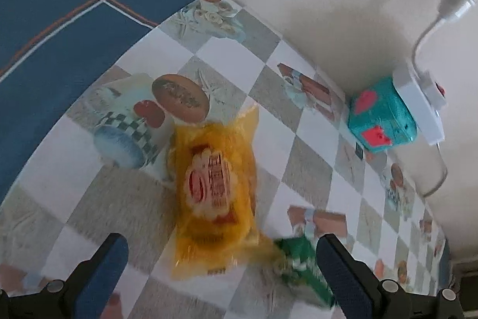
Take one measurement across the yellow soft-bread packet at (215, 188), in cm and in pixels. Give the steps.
Actual span ≈ 9.8 cm
Endpoints: (207, 123), (225, 270)
Span in the image = sqrt((225 - 207)^2 + (270 - 123)^2) = 148 px
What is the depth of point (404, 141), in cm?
25.9
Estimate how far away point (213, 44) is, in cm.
23.1
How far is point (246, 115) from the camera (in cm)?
15.9
